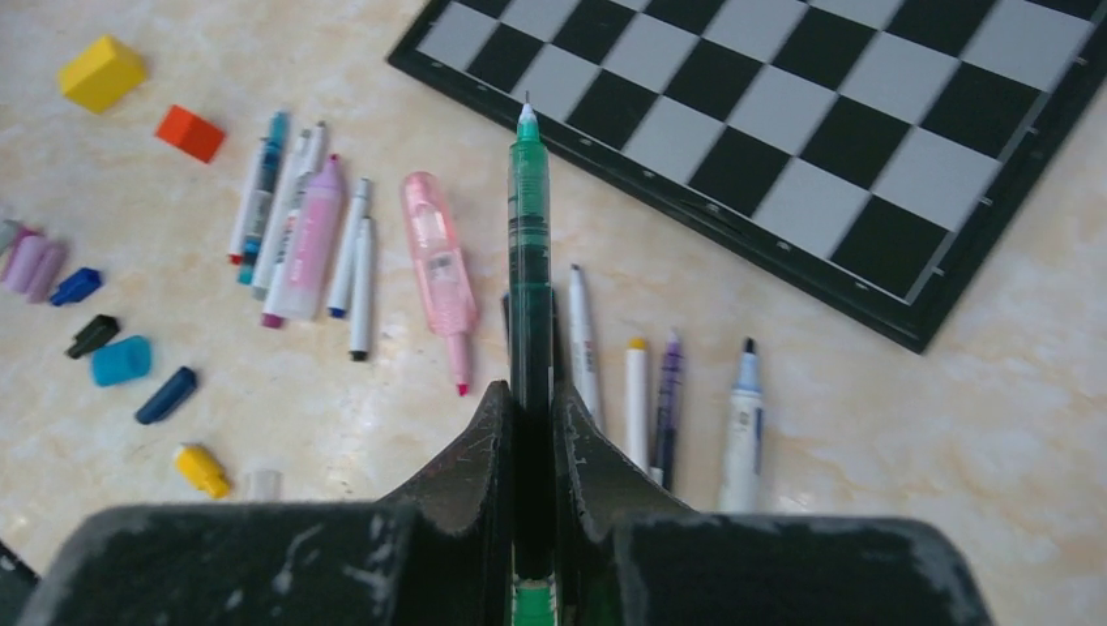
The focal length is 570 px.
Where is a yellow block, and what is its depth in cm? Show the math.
Location: (102, 74)
Edges: (72, 99), (133, 50)
Size in the image = √((133 − 72)² + (99 − 50)²) = 78 px
Physical size ≈ 5.5 cm
Depth = focal length × physical size / size in the image = 570 × 5.5 / 78 = 40.2 cm
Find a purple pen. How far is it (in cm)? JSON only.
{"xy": [670, 361], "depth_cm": 26.3}
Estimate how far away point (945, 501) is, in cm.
22.7
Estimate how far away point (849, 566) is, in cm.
3.2
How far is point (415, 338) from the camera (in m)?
0.307
